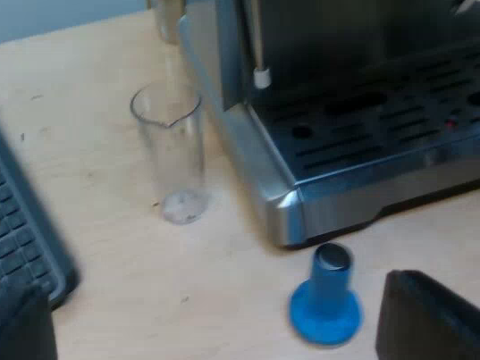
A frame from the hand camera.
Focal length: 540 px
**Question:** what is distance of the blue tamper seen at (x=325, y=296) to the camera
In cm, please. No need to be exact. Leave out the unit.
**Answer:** 35

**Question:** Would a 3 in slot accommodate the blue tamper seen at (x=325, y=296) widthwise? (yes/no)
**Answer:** Yes.

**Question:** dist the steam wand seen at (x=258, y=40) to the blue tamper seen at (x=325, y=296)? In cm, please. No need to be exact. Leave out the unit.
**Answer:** 21

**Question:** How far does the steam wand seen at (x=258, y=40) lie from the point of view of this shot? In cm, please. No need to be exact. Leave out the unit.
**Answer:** 43

